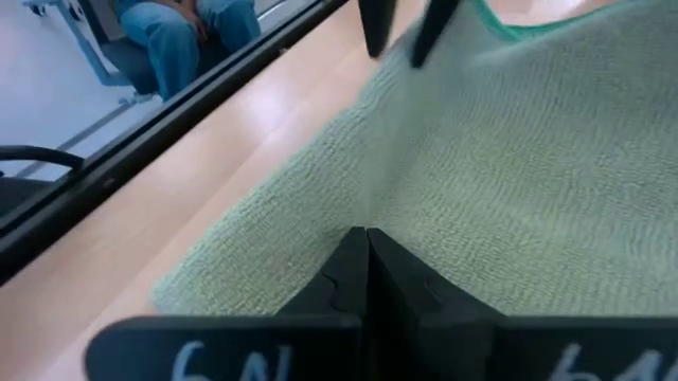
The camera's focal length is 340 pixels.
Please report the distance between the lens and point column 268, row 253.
Looks like 108 millimetres.
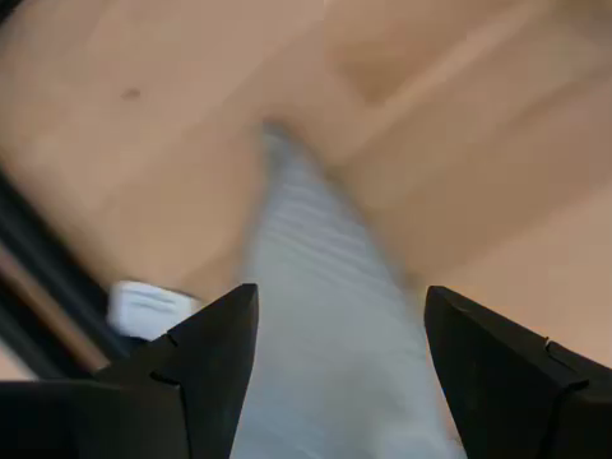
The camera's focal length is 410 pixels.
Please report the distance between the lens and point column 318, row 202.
Looks like 221 millimetres.
